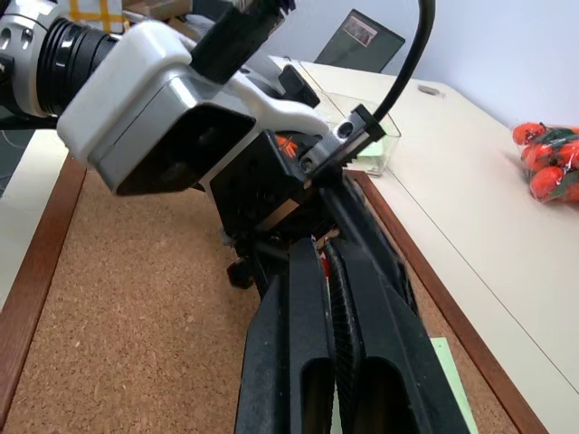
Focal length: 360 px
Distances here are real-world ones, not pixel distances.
Measured point to point, the spot at pixel <85, 335> and the spot at pixel <100, 407> are 3.9 centimeters apart.
The z-distance from the camera to the spot at pixel <233, 316> is 21.3 centimeters.
In camera coordinates, the spot at pixel <290, 191> has a depth of 13.1 centimeters.
Weighing the spot at pixel <85, 335> against the spot at pixel <500, 396> for camera distance, the nearer is the spot at pixel <85, 335>.
